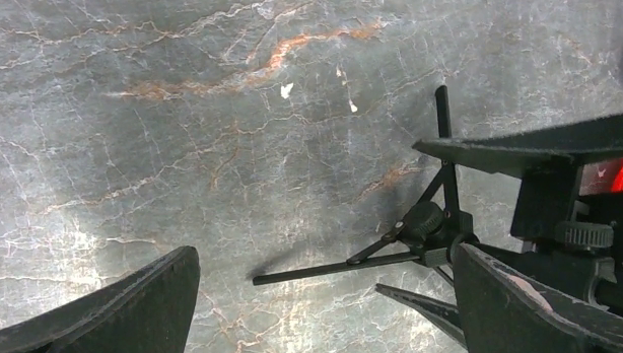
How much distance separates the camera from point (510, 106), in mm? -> 349mm
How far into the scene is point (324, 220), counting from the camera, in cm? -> 29.3cm
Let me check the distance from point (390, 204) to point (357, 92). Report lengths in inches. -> 3.2in
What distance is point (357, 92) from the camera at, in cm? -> 29.7cm
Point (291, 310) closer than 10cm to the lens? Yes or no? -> no
